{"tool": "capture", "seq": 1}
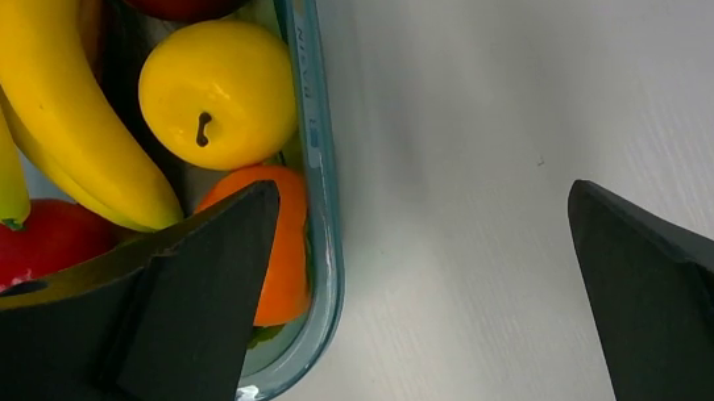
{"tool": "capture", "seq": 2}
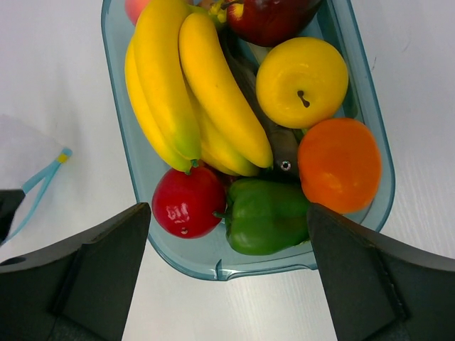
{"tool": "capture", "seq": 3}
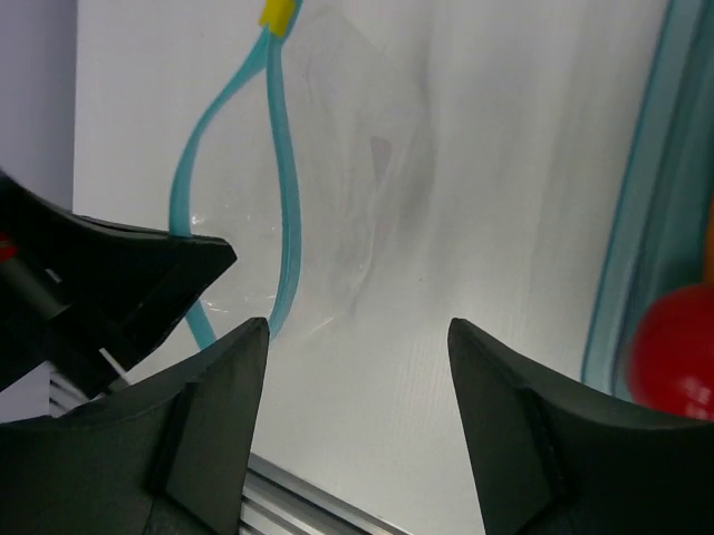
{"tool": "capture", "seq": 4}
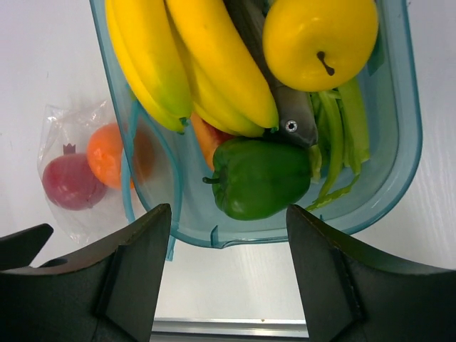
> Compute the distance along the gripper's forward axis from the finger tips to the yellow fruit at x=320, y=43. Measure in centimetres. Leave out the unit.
10.5
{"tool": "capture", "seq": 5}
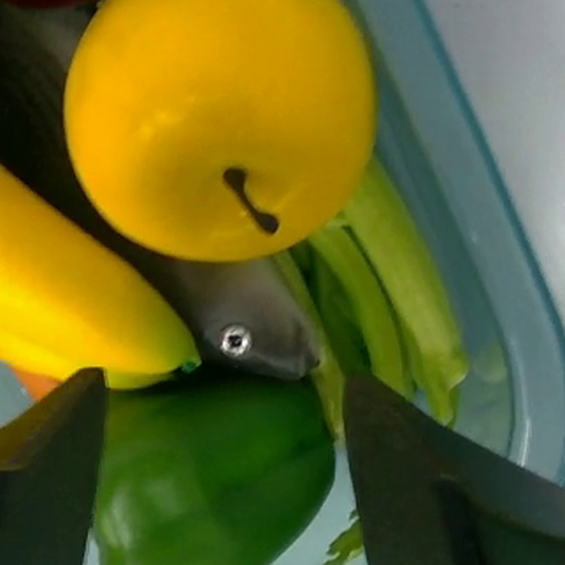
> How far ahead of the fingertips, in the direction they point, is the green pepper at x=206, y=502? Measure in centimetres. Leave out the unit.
0.6
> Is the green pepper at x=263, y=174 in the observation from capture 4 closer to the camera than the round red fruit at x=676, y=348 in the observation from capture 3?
no
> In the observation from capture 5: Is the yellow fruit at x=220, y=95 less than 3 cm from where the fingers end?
no
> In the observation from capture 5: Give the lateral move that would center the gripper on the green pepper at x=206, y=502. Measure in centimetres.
0.5 to the left
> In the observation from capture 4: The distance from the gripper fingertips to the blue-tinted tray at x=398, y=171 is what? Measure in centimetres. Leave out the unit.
12.9
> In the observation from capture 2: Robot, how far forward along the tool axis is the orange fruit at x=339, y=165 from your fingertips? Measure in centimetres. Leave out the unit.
6.3
